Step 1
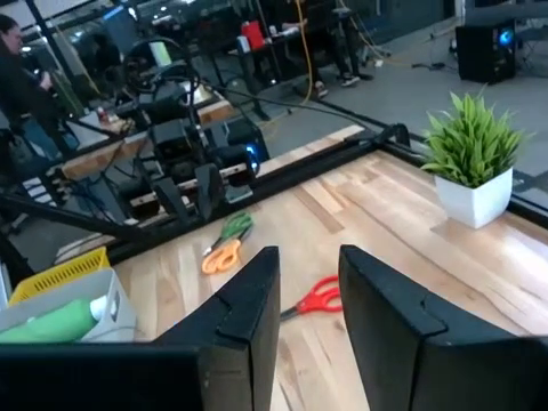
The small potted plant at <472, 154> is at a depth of 43.9 centimeters.
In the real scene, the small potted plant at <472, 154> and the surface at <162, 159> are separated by 40.0 centimeters, point to point.
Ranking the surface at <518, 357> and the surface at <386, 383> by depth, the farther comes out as the surface at <386, 383>.
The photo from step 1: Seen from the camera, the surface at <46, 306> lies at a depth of 51.4 centimeters.
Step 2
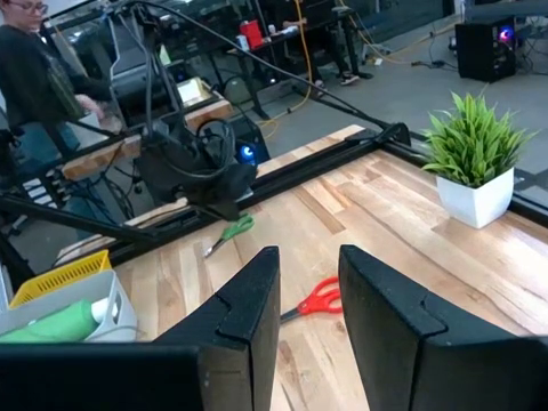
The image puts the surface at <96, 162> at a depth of 165.0 centimeters.
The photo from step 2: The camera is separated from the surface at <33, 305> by 51.3 centimeters.
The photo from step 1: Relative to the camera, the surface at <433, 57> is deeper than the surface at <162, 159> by 429.8 centimeters.
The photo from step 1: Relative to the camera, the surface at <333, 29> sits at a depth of 494.5 centimeters.
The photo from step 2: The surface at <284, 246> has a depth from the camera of 59.7 centimeters.
